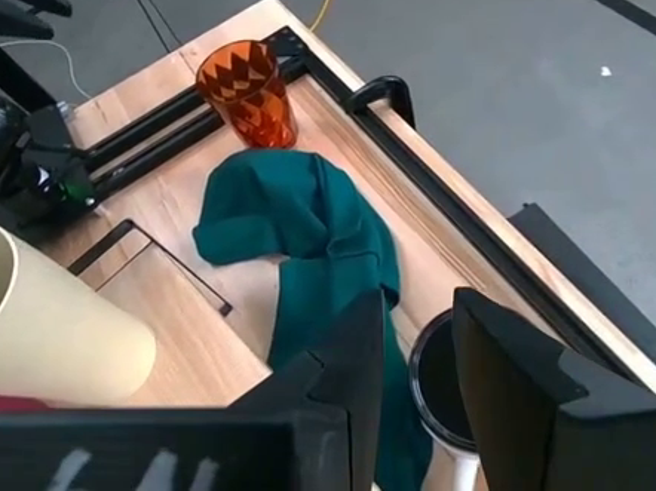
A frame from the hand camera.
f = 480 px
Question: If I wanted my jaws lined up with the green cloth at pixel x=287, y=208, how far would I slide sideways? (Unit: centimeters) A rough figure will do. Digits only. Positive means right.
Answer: -10

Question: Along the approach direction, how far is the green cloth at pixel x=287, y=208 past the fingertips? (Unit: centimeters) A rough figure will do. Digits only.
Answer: 37

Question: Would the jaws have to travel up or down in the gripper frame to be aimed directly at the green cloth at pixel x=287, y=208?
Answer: down

